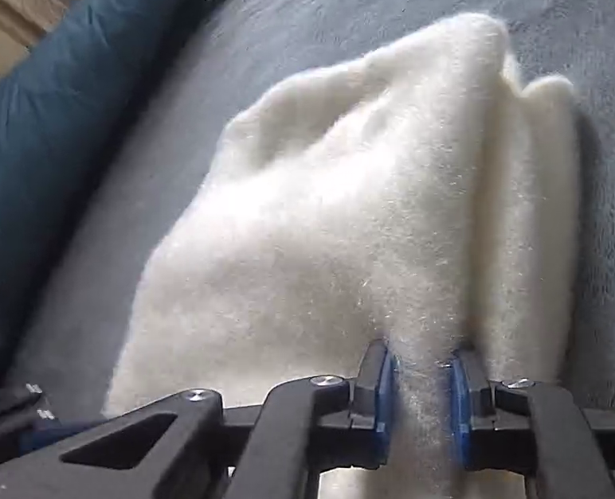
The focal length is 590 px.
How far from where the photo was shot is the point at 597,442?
0.242 ft

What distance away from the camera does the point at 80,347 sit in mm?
568

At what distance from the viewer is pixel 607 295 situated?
187 millimetres

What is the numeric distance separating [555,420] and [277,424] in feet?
0.140

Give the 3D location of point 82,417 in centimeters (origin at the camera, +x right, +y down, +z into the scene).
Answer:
(-20.0, 14.4, 47.5)

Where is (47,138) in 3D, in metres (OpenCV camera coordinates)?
(-0.393, -0.155, 0.812)

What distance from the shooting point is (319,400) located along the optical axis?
0.101 metres

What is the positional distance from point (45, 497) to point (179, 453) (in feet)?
0.069

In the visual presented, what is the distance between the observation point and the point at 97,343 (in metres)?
0.533

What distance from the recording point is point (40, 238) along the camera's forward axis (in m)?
0.810

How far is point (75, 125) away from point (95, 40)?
0.476ft

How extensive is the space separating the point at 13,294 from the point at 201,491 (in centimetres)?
82.3

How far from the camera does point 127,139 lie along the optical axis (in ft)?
2.852

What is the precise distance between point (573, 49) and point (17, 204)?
76.8cm

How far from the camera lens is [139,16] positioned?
2.838 ft

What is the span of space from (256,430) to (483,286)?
86 millimetres

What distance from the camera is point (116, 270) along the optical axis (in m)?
0.592

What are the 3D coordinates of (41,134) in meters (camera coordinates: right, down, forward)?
(-0.406, -0.163, 0.813)
